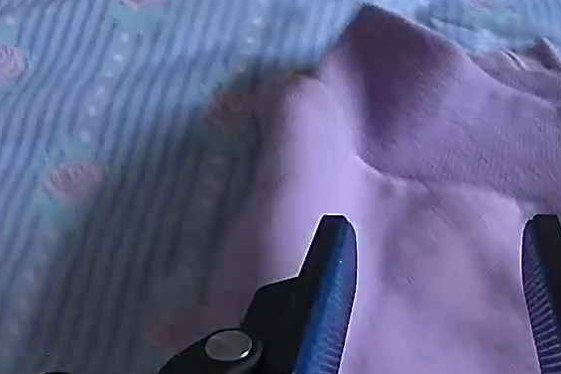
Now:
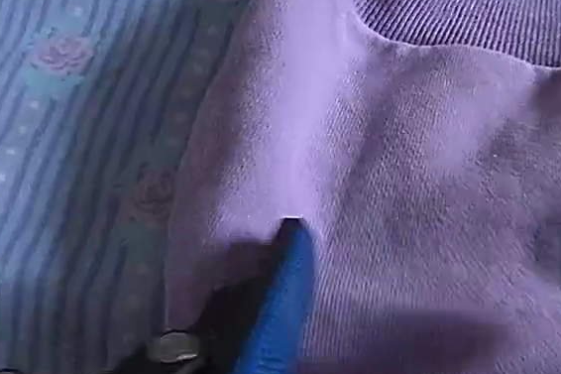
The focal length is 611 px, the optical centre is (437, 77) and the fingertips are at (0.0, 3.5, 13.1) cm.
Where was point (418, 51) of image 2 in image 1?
[415, 190]
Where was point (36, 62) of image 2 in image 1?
[48, 188]
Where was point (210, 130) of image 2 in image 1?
[223, 264]
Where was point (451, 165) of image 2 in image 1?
[452, 303]
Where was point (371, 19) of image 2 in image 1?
[369, 156]
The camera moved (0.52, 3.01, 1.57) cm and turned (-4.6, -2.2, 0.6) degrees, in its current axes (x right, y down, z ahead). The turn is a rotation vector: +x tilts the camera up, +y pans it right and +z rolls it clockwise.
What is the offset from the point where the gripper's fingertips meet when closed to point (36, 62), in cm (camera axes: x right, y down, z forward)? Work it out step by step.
In image 1: (48, 188)
Lens distortion: too large to triangulate
Estimated depth ~ 16.9 cm
Right of the camera ~ -13.2 cm
Down from the camera ~ -0.5 cm
From the fingertips = (right, down, depth) - fingertips = (-13.2, -0.5, 16.9) - (0.0, 3.5, 13.1) = (-13.2, -4.0, 3.8) cm
Between the fingers? no
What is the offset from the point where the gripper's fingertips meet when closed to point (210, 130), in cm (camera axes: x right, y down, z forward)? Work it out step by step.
In image 1: (223, 264)
Lens distortion: too large to triangulate
Estimated depth ~ 14.0 cm
Right of the camera ~ -5.5 cm
Down from the camera ~ 1.3 cm
From the fingertips = (right, down, depth) - fingertips = (-5.5, 1.3, 14.0) - (0.0, 3.5, 13.1) = (-5.5, -2.2, 0.9) cm
Between the fingers? no
